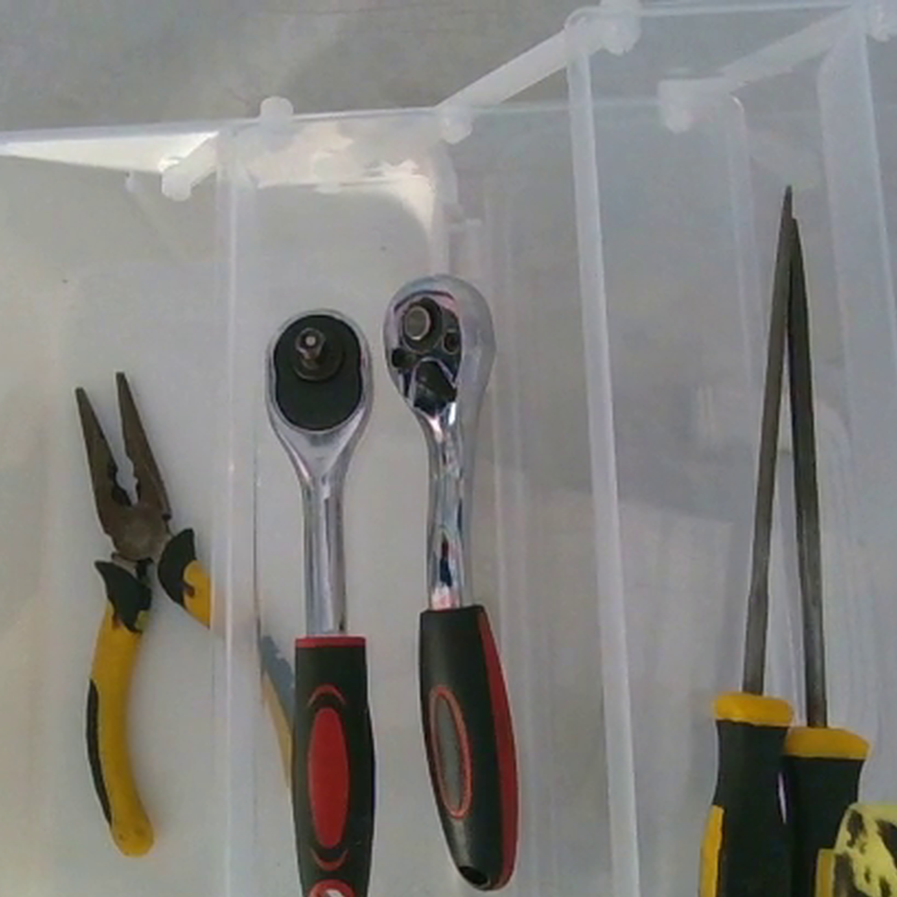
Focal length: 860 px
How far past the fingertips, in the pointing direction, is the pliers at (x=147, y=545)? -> Roughly 19.2 cm
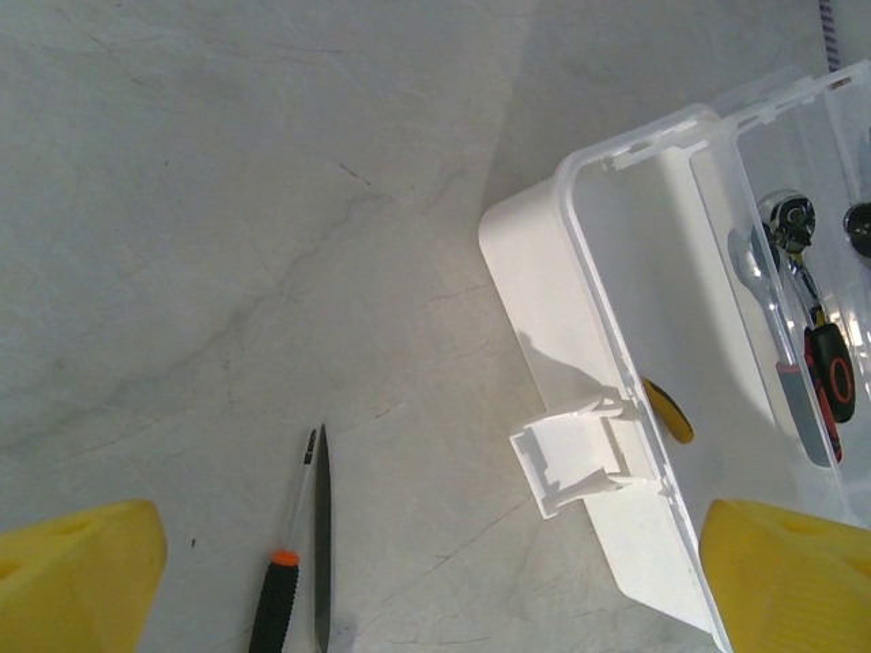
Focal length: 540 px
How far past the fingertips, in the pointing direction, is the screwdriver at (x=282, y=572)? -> Roughly 8.0 cm
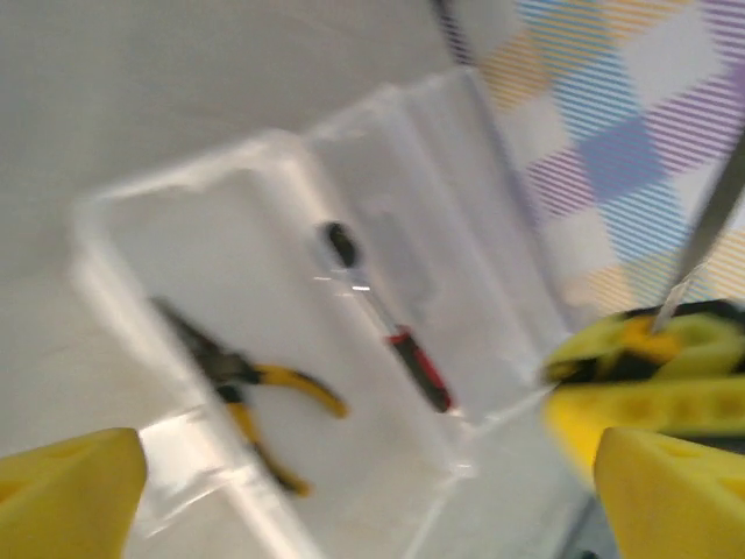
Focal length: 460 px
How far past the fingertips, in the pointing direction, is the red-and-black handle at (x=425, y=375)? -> Roughly 17.2 cm
